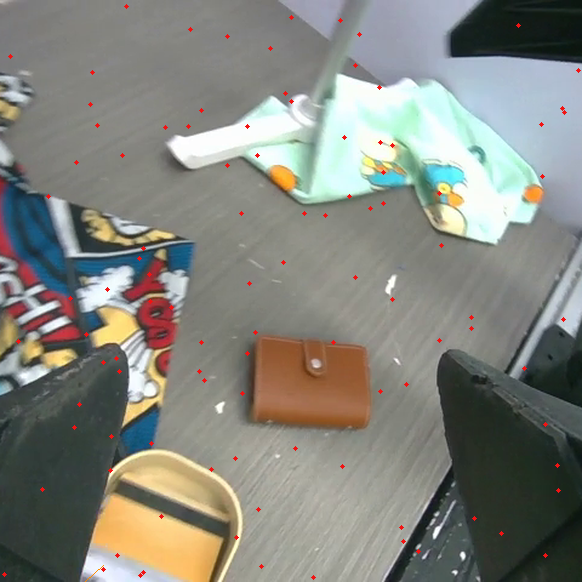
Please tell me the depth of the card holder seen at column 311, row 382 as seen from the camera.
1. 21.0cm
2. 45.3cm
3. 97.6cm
2. 45.3cm
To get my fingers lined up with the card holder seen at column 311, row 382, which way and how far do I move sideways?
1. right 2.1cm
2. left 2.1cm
1. right 2.1cm
